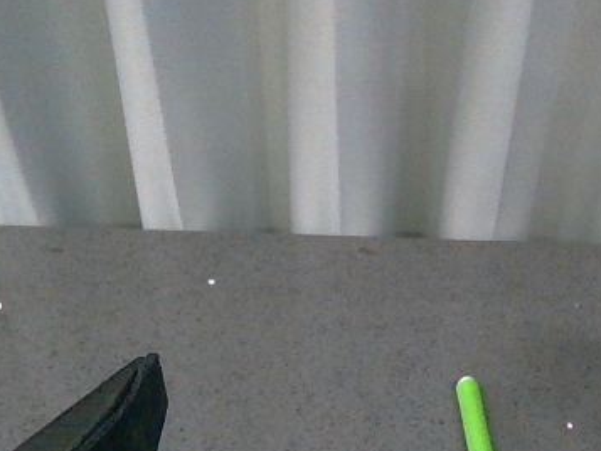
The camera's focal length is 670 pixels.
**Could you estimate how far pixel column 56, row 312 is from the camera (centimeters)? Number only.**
55.1

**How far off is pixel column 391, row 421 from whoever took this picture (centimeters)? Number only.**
44.0

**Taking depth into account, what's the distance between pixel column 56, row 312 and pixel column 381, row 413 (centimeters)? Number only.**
27.4

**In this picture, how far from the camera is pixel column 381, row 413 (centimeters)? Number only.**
44.6

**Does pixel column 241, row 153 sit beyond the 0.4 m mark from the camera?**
yep

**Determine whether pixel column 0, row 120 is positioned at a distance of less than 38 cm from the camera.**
nope

